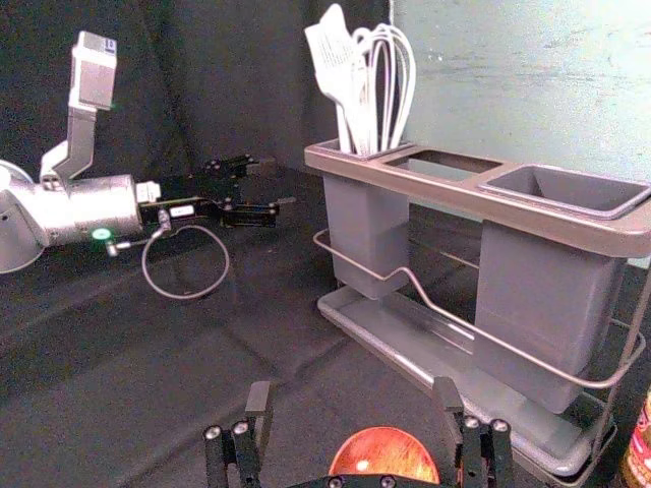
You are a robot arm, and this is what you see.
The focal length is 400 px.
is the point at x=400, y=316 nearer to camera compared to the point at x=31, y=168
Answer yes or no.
yes
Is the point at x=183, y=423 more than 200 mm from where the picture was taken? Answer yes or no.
yes
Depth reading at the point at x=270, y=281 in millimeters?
about 454 mm
